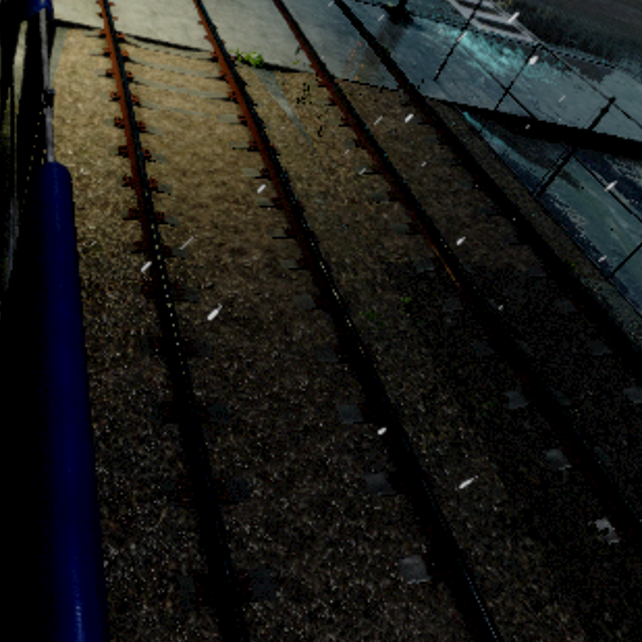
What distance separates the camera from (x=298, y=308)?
305 inches

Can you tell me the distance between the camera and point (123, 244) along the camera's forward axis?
7.19 meters

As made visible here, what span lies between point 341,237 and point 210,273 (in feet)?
7.70

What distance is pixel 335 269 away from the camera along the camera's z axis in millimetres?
8534

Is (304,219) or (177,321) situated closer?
(177,321)

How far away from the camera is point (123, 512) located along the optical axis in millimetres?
5286

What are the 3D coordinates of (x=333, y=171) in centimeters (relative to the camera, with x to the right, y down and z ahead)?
(17, -240, 1053)

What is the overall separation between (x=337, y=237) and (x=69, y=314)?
693 cm

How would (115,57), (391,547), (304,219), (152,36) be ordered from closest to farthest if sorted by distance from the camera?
(391,547) → (304,219) → (115,57) → (152,36)

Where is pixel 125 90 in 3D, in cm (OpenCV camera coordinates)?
(-286, -338, 911)

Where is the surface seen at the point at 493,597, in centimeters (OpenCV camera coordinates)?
(137, 227, 631)

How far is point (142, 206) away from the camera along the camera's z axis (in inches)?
302

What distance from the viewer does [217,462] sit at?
233 inches

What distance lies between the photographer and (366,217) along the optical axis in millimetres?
9925

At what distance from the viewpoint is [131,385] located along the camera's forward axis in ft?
19.8

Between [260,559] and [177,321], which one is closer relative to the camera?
[260,559]

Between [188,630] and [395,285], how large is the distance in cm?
529

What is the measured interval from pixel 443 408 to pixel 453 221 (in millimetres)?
3926

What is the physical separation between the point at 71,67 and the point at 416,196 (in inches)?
230

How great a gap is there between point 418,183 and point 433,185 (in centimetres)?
30

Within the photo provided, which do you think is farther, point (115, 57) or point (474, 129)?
point (474, 129)

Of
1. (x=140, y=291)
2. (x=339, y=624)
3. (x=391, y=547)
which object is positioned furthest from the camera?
(x=140, y=291)

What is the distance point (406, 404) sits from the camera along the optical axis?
24.4 ft
